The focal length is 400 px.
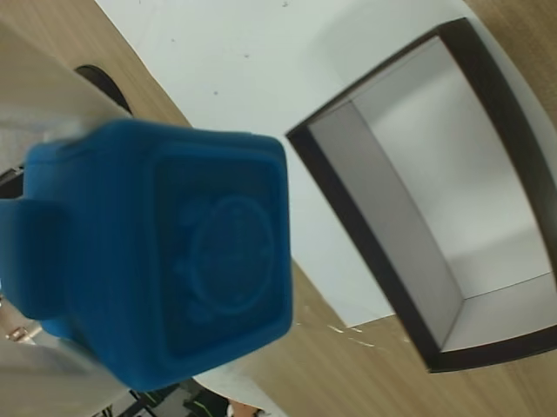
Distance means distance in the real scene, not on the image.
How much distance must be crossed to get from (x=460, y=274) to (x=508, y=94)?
0.653 feet

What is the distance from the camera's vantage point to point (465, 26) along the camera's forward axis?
0.279 m

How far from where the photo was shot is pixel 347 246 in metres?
0.476

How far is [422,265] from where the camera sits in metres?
0.378

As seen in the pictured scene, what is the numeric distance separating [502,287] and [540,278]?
0.154ft

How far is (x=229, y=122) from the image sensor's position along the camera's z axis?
0.484 meters

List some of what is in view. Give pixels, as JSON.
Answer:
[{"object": "box", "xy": [370, 244]}, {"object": "blue square", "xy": [175, 261]}]

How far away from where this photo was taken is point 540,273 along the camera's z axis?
1.047 feet

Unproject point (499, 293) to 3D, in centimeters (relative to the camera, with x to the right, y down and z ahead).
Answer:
(24.2, 10.2, 35.4)

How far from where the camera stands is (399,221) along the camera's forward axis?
1.242 ft

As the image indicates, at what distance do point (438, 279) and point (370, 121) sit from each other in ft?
0.588

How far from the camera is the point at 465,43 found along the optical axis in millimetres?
276

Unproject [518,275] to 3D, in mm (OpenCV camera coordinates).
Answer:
(257, 82, 338)

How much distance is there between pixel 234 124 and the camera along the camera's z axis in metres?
0.480
